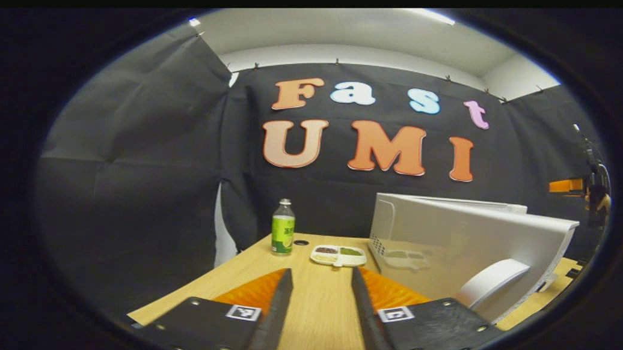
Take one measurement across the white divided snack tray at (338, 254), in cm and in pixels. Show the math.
Actual span ≈ 17.4 cm
Opposite edges: (310, 253), (366, 259)
Apparent span = sqrt((366 - 310)^2 + (259 - 253)^2) = 56 px
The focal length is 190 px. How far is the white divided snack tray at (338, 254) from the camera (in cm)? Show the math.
Depth = focal length * actual span / apparent span = 190 * 17.4 / 56 = 59.0 cm
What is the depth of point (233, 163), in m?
1.01
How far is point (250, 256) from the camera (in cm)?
49.9
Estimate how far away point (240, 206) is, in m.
1.03
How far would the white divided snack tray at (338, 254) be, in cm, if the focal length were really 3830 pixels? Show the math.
Depth = focal length * actual span / apparent span = 3830 * 17.4 / 56 = 1190.0 cm
